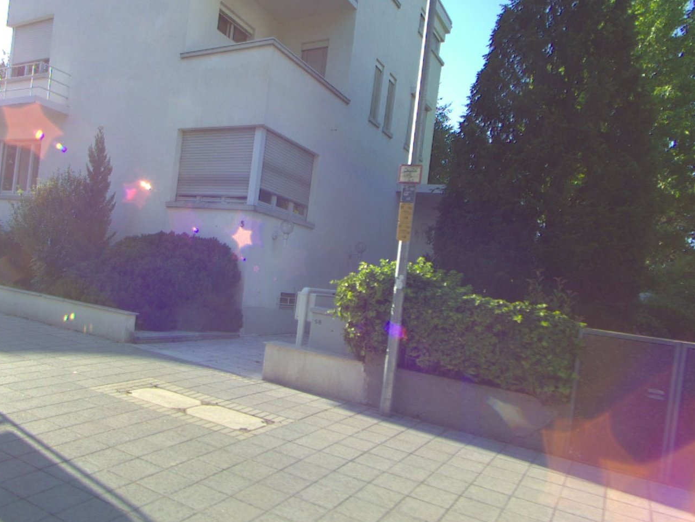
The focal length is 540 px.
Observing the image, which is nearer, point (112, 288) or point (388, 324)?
point (388, 324)

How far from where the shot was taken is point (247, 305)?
36.3 ft

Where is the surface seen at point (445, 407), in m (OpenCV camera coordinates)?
(1.05, 1.54, 5.92)

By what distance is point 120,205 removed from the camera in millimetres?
12818

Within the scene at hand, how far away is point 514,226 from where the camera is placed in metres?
11.4

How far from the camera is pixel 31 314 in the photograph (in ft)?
30.8

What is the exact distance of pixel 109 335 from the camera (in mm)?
8441

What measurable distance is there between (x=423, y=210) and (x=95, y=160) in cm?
1176

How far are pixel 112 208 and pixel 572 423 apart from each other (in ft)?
32.6

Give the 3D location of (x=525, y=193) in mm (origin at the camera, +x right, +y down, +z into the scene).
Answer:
(3100, -1124, 9949)

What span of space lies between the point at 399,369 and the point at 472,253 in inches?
177

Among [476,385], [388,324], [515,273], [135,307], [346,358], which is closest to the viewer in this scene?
[476,385]

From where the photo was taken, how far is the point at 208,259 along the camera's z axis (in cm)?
1047

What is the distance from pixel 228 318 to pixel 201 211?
2603 millimetres

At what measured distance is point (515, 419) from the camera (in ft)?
18.4

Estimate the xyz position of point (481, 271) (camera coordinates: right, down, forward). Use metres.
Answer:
(2.43, 0.20, 10.20)

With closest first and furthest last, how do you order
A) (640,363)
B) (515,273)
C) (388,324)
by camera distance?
(640,363)
(388,324)
(515,273)

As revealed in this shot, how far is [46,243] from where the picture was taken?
446 inches

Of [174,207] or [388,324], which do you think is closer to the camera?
[388,324]

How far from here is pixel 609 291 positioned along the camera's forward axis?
9606mm

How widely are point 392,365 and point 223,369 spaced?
2.60 m

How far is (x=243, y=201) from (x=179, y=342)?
3.40 meters

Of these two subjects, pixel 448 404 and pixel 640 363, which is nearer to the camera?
pixel 640 363
